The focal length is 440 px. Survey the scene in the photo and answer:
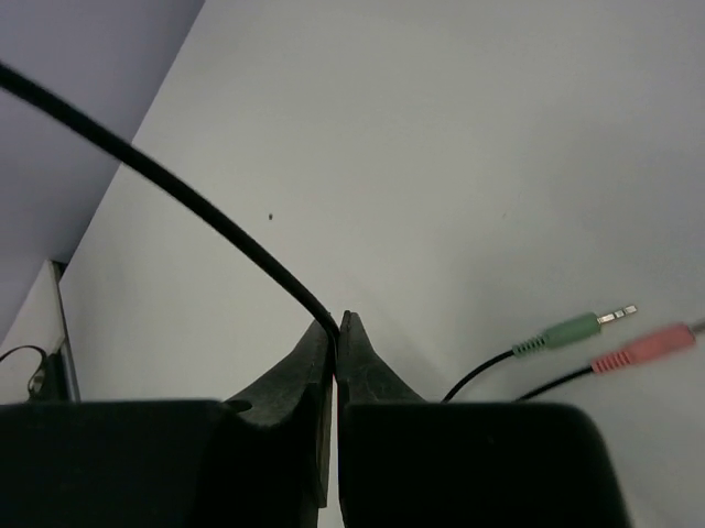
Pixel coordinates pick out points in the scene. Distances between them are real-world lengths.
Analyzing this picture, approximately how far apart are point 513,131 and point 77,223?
636mm

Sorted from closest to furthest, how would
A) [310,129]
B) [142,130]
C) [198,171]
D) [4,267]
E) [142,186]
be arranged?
[310,129]
[198,171]
[142,186]
[142,130]
[4,267]

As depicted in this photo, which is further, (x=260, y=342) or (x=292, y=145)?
(x=292, y=145)

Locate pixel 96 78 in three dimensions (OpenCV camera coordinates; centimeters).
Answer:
(-32.6, -23.8, 54.2)

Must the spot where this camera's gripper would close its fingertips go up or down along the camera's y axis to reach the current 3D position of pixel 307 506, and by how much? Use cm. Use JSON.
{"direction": "down", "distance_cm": 1.7}

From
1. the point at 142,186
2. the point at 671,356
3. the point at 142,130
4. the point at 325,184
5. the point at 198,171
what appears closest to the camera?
the point at 671,356

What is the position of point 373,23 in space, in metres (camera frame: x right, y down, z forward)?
(0.013, -0.168, 0.297)

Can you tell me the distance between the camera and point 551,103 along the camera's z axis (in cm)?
19.9

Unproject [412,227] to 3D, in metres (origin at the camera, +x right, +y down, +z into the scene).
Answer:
(0.031, -0.021, 0.233)

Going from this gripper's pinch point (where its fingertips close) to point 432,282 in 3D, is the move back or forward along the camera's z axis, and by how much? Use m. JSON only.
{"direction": "forward", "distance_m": 0.067}

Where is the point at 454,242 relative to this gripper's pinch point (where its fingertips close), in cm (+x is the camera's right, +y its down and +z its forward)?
(5.4, -3.1, 6.5)

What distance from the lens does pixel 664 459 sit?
0.142 metres

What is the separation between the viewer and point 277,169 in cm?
32.8

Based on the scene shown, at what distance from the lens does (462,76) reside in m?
0.237

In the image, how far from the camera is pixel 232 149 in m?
0.379

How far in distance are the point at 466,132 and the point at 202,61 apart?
0.368 m

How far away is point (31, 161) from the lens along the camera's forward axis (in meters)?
0.557

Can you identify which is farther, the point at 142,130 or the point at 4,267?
the point at 4,267

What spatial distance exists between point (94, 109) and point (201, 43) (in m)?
0.183

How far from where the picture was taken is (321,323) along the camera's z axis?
0.131 meters

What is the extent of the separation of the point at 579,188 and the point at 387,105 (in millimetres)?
133

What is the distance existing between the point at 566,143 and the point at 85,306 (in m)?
0.531

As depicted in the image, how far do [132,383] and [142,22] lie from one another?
0.439m

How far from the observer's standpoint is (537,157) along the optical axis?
0.197 metres

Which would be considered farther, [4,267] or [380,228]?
[4,267]

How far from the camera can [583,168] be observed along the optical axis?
183 millimetres

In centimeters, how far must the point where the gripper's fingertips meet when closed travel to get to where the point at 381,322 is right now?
8.4
